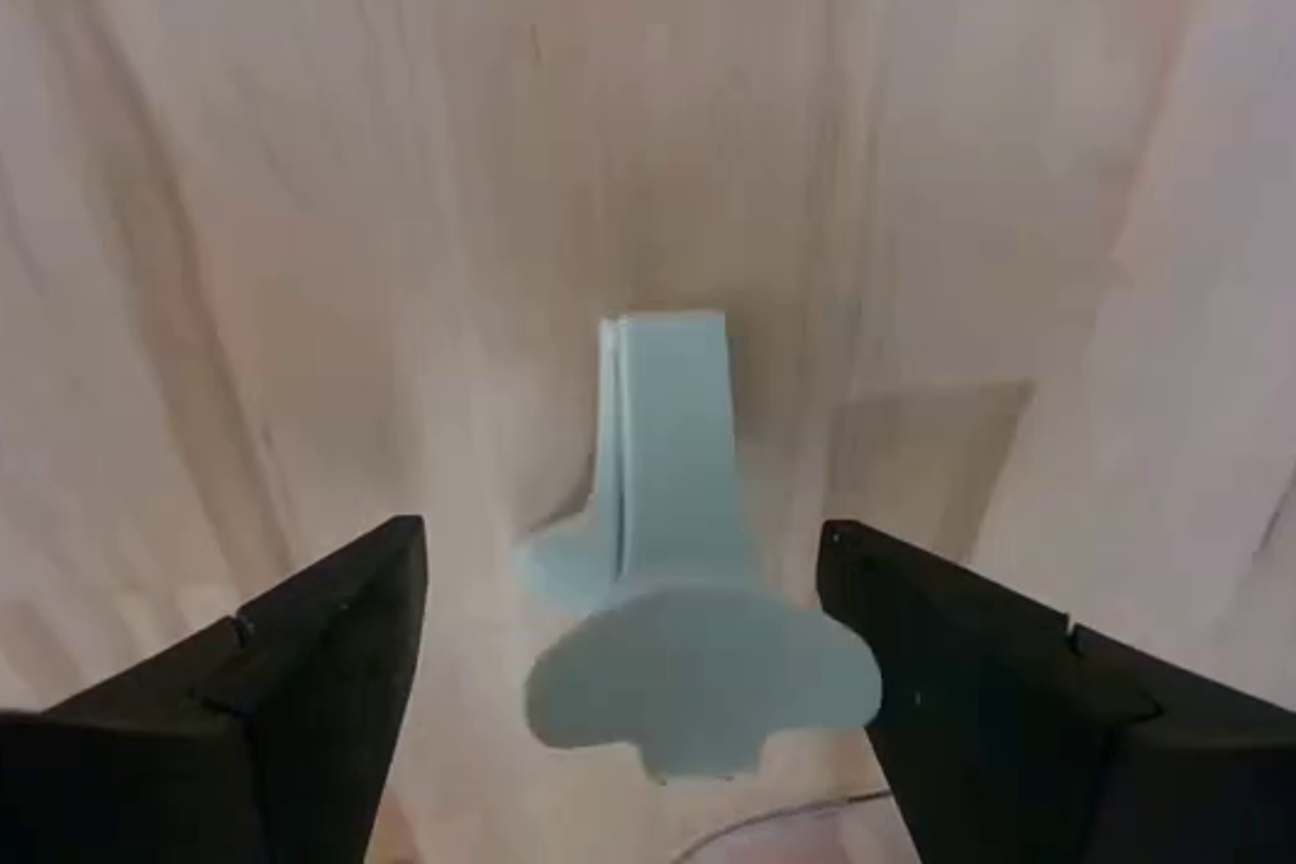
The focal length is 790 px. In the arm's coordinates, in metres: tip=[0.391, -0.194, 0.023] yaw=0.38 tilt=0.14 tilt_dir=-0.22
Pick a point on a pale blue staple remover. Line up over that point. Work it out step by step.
Pale blue staple remover: pixel (665, 584)
Where the gripper would land: (627, 570)
Error right in the picture ≈ -0.001 m
Error up in the picture ≈ 0.016 m
Picture right, in the arm's axes = (cos(yaw), sin(yaw)) = (cos(0.38), sin(0.38)) = (0.929, 0.371)
Picture up, in the arm's axes = (-sin(yaw), cos(yaw)) = (-0.371, 0.929)
Move = error right × picture right + error up × picture up = -0.001 × (0.929, 0.371) + 0.016 × (-0.371, 0.929) = (-0.007, 0.014) m
New position = tip + move = (0.391, -0.194) + (-0.007, 0.014) = (0.384, -0.180) m
Length of the move = √((-0.007)² + 0.014²) = 0.016 m
Lined up before the move (within 0.02 m)? 0.016 < 0.02, so yes
